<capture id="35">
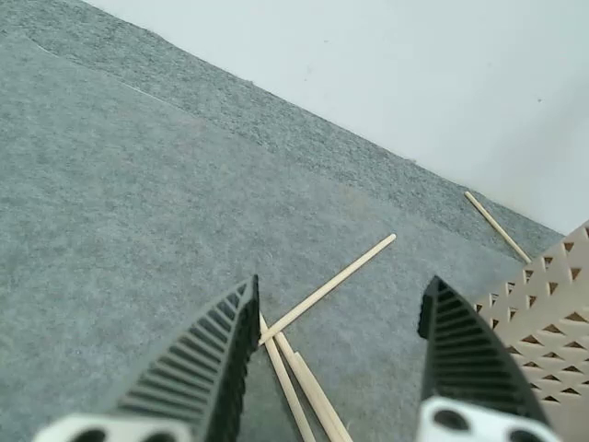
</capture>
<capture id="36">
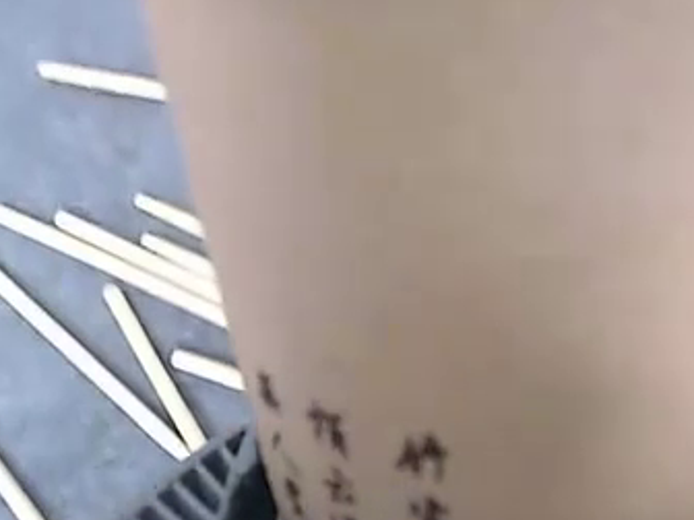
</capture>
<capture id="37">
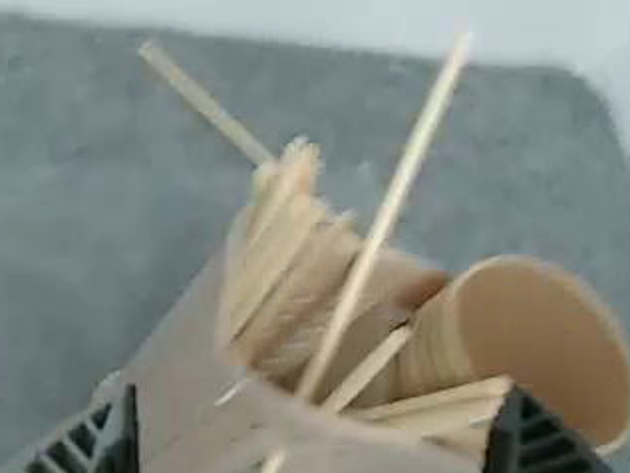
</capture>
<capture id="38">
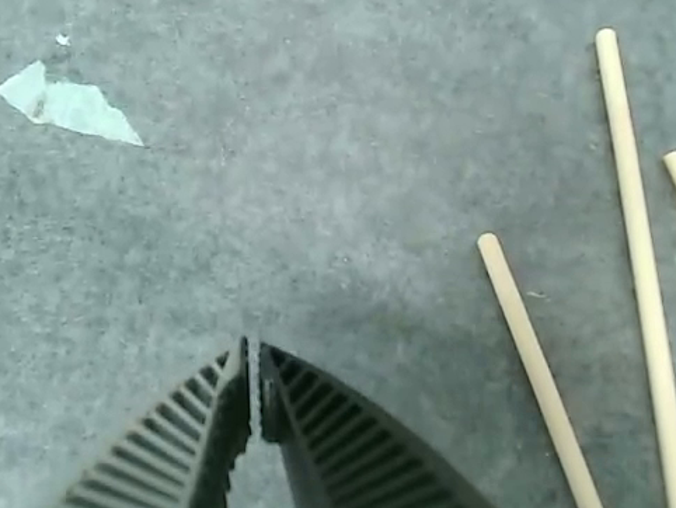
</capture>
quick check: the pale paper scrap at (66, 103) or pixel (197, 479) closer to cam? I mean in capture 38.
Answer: pixel (197, 479)
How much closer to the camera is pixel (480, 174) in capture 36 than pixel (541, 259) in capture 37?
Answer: 19.7in
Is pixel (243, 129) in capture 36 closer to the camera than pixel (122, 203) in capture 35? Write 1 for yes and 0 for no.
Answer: 1
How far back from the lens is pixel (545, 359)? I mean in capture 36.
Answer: roughly 2.6in
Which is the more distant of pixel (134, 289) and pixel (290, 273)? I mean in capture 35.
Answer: pixel (290, 273)
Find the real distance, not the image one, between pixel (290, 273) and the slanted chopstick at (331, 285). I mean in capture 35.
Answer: roughly 1.2in
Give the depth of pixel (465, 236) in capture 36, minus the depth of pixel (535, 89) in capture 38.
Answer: -4.5in
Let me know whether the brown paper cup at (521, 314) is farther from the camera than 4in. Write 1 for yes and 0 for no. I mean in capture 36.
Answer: 0
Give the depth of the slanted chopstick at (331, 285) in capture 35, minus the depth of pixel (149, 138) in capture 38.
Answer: 3.9in
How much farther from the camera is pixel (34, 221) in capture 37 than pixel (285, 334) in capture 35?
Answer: 6.3in
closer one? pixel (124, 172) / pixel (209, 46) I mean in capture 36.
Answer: pixel (209, 46)
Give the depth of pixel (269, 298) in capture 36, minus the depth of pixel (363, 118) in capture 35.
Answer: -15.7in
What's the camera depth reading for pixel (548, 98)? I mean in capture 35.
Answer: roughly 17.4in
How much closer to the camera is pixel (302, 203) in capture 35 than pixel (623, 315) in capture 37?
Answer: 11.3in
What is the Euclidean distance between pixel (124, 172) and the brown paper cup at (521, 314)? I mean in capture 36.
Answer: roughly 8.7in
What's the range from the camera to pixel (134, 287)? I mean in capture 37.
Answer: roughly 15.7in
